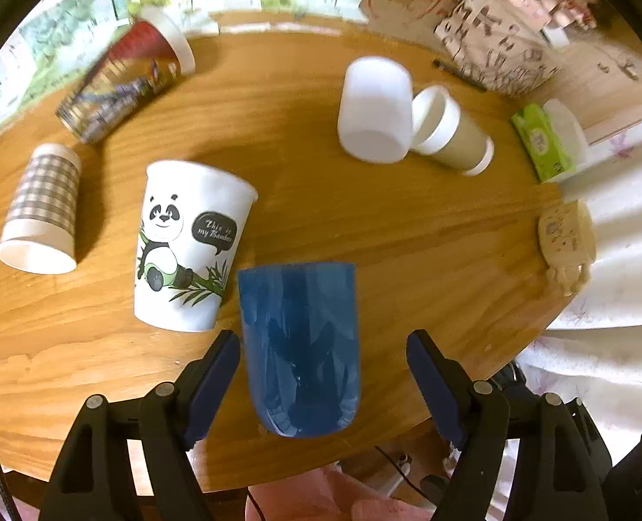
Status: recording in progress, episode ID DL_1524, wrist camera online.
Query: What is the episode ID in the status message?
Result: DL_1524
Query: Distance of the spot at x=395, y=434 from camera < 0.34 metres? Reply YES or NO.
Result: YES
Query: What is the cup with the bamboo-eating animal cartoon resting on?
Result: a wooden table
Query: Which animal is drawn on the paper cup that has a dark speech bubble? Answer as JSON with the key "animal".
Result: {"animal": "panda"}
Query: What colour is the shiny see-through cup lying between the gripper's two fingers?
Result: blue
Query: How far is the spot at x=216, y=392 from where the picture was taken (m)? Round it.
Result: 0.08 metres
